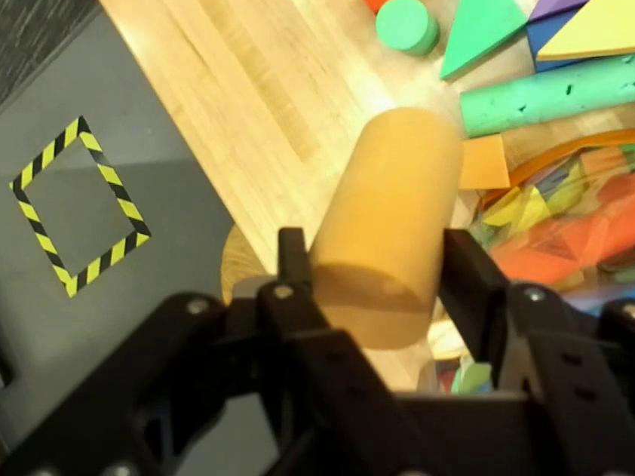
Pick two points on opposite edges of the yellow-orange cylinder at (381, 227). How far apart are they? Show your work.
True size ≈ 3.4 cm
Edges: (324, 215), (443, 240)
Size in the image = √((443 - 324)² + (240 - 215)²) = 122 px
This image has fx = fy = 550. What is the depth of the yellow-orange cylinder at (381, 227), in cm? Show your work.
Distance from the camera = focal length · true size / size in the image = 550 · 3.4 / 122 = 15.3 cm
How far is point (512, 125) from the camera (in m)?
0.435
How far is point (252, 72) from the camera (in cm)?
54.9
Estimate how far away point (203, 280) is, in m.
1.884
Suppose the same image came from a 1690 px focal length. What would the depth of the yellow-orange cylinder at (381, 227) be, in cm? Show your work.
Distance from the camera = focal length · true size / size in the image = 1690 · 3.4 / 122 = 47.1 cm
